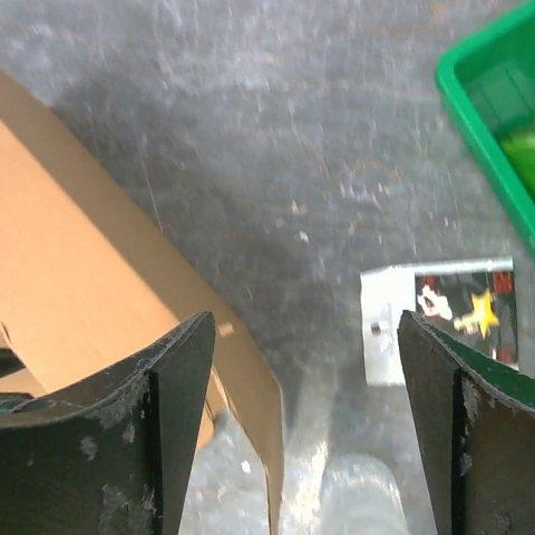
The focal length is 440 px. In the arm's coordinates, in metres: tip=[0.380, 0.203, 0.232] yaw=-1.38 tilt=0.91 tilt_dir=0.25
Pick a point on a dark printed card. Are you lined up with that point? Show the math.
Dark printed card: pixel (473, 305)
Spot straight below the gripper: (327, 296)
Error right in the image ≈ 0.117 m
Error up in the image ≈ -0.009 m
Image right, in the arm's axes = (cos(yaw), sin(yaw)) = (cos(-1.38), sin(-1.38)) = (0.190, -0.982)
Image up, in the arm's axes = (-sin(yaw), cos(yaw)) = (0.982, 0.190)
Move = error right * image right + error up * image up = 0.117 * (0.190, -0.982) + (-0.009) * (0.982, 0.190) = (0.013, -0.117) m
Goal = tip + move = (0.380, 0.203) + (0.013, -0.117) = (0.393, 0.086) m
Distance to move = sqrt(0.013^2 + (-0.117)^2) = 0.118 m
Lined up (within 0.02 m)? 0.118 >= 0.02, so no
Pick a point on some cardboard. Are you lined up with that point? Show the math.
Cardboard: pixel (66, 266)
Spot straight below the gripper: (327, 296)
Error right in the image ≈ -0.111 m
Error up in the image ≈ 0.021 m
Image right, in the arm's axes = (cos(yaw), sin(yaw)) = (cos(-1.38), sin(-1.38)) = (0.190, -0.982)
Image up, in the arm's axes = (-sin(yaw), cos(yaw)) = (0.982, 0.190)
Move = error right * image right + error up * image up = -0.111 * (0.190, -0.982) + 0.021 * (0.982, 0.190) = (0.000, 0.113) m
Goal = tip + move = (0.380, 0.203) + (0.000, 0.113) = (0.380, 0.316) m
Distance to move = sqrt(0.000^2 + 0.113^2) = 0.113 m
Lined up (within 0.02 m)? 0.113 >= 0.02, so no
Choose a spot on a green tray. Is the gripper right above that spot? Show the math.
Green tray: pixel (495, 75)
Spot straight below the gripper: (327, 296)
Error right in the image ≈ 0.138 m
Error up in the image ≈ 0.176 m
Image right, in the arm's axes = (cos(yaw), sin(yaw)) = (cos(-1.38), sin(-1.38)) = (0.190, -0.982)
Image up, in the arm's axes = (-sin(yaw), cos(yaw)) = (0.982, 0.190)
Move = error right * image right + error up * image up = 0.138 * (0.190, -0.982) + 0.176 * (0.982, 0.190) = (0.199, -0.102) m
Goal = tip + move = (0.380, 0.203) + (0.199, -0.102) = (0.579, 0.101) m
Distance to move = sqrt(0.199^2 + (-0.102)^2) = 0.224 m
Lined up (within 0.02 m)? 0.224 >= 0.02, so no
